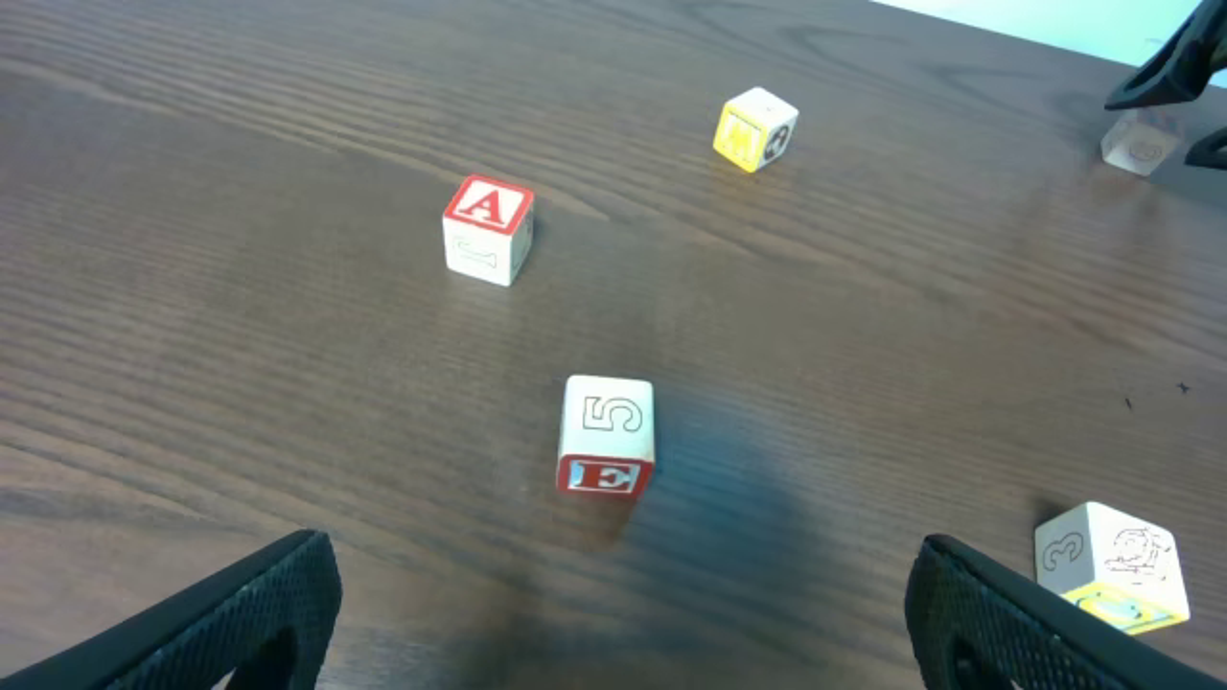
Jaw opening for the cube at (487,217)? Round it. ~0.04 metres
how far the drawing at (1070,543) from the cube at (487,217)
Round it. ~0.25 metres
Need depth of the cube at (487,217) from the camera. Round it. ~0.25 metres
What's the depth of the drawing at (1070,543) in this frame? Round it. ~0.22 metres
